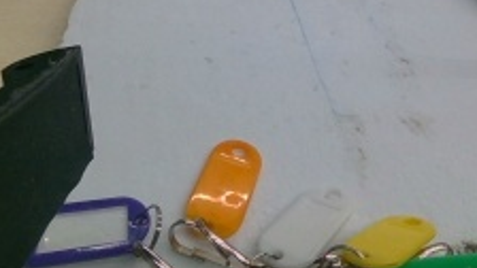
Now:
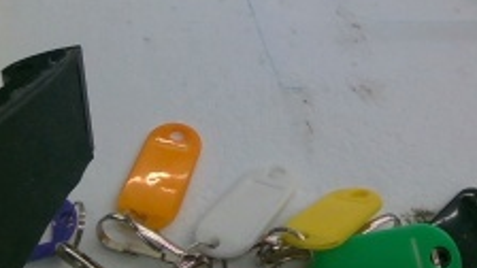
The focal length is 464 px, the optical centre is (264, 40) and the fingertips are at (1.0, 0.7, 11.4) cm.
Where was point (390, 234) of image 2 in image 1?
[447, 261]
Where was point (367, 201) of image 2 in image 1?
[420, 228]
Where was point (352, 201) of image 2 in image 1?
[406, 227]
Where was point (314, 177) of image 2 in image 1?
[368, 202]
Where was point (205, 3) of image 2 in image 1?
[262, 29]
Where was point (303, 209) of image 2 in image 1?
[358, 231]
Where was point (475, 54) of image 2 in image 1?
out of view
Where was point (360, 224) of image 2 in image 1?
[416, 249]
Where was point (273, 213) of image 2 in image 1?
[331, 233]
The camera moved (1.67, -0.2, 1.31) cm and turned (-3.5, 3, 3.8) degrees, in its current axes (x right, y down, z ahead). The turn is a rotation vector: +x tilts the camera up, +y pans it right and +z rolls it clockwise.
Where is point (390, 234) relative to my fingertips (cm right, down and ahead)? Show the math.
Match in image 1: (447, 261)
Lens distortion: small
Without the rotation = (447, 261) rotated by (3.5, -3, -3.8) degrees = (428, 212)
Parallax in x = 428 - 390 = 38 px
Pixels from centre = 428 - 264 = 164 px
Depth = (focal length * move right - pixels from centre * move ahead) / parallax = (464 * 1.67 - 164 * 1.31) / 38 = (774.88 - 214.84) / 38 = 560.04 / 38 = 14.7 cm
Right of the camera = (x - centre x) * depth / focal length = (390 - 264) * 14.7 / 464 = 4.0 cm
Down from the camera = (y - centre y) * depth / focal length = (234 - 40) * 14.7 / 464 = 6.1 cm
From the fingertips = (right, down, depth) - fingertips = (4.0, 6.1, 14.7) - (1.0, 0.7, 11.4) = (3.0, 5.4, 3.3) cm
Between the fingers? no
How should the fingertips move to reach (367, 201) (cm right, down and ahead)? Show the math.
Match in image 1: (420, 228)
Lens distortion: small
Without the rotation = (420, 228) rotated by (3.5, -3, -3.8) degrees = (401, 184)
Parallax in x = 401 - 367 = 34 px
Pixels from centre = 401 - 264 = 137 px
Depth = (focal length * move right - pixels from centre * move ahead) / parallax = (464 * 1.67 - 137 * 1.31) / 34 = (774.88 - 179.47) / 34 = 595.41 / 34 = 17.5 cm
Right of the camera = (x - centre x) * depth / focal length = (367 - 264) * 17.5 / 464 = 3.9 cm
Down from the camera = (y - centre y) * depth / focal length = (201 - 40) * 17.5 / 464 = 6.1 cm
From the fingertips = (right, down, depth) - fingertips = (3.9, 6.1, 17.5) - (1.0, 0.7, 11.4) = (2.9, 5.4, 6.1) cm
Between the fingers? no
